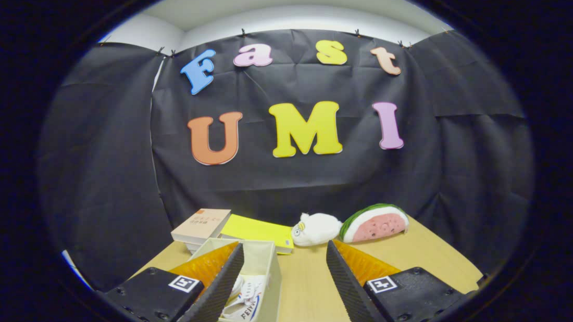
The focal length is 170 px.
how far is it the white plush toy at [315, 229] to the yellow book at [259, 232]
201 millimetres.
Tell me how far it is between the watermelon-slice plush at [375, 223] and the beige fabric storage box at [271, 274].
430 millimetres.
what depth is the white plush toy at [315, 229] at
528 millimetres.
The watermelon-slice plush at [375, 223] closer than 200 millimetres to the lens?
No.
Estimate the real-world distance between pixel [400, 89] and pixel [381, 184].
698 millimetres.
